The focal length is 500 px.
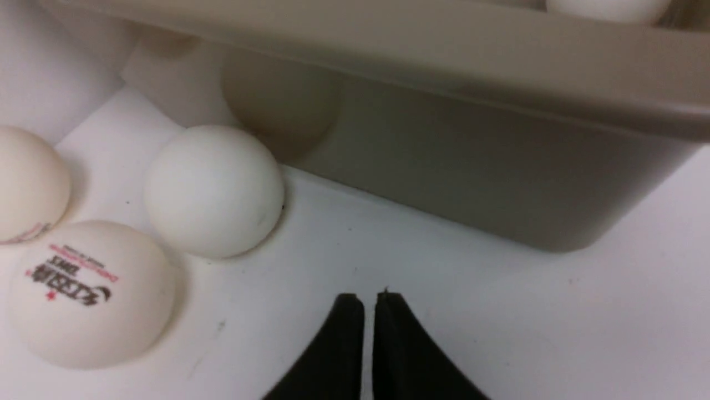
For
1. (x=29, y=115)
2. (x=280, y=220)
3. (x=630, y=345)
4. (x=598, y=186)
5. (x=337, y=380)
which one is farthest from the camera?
(x=29, y=115)

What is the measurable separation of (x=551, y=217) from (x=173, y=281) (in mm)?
111

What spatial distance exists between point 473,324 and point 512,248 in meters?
0.03

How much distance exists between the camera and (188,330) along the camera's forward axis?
0.16 m

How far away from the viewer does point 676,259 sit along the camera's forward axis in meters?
0.14

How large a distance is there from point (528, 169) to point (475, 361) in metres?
0.06

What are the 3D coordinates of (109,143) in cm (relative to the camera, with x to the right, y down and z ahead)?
(-11.0, -2.8, 22.3)

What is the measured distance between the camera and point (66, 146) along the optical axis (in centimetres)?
22.5

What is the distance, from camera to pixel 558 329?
0.14 metres

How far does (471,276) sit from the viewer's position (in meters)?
0.15

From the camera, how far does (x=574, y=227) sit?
0.12 meters

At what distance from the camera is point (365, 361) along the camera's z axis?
0.14 metres

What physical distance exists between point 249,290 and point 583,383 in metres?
0.10

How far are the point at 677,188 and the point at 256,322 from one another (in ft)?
0.46

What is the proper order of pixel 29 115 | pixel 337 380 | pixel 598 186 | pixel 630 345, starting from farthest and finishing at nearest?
pixel 29 115, pixel 630 345, pixel 598 186, pixel 337 380

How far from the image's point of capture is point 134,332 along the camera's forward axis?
0.14 m

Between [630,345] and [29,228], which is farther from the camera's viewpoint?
[29,228]

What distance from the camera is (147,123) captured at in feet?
0.75

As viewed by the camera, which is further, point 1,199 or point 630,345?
point 1,199

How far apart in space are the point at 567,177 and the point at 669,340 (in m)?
0.06

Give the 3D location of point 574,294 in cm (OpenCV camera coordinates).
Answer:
(6.2, 2.5, 14.3)

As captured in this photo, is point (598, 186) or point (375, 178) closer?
point (598, 186)

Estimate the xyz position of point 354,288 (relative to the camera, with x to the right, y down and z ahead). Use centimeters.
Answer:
(-0.1, 2.6, 15.7)
